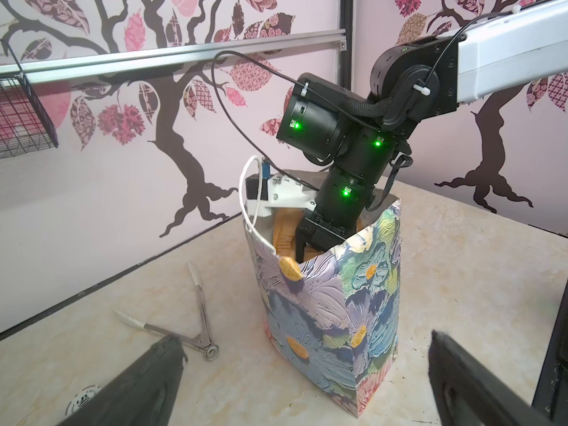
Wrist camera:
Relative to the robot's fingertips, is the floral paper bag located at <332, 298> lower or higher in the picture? higher
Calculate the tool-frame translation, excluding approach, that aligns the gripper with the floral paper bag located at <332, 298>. right: 3.2 centimetres, down: 10.4 centimetres
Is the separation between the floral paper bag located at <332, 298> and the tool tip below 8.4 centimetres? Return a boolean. false
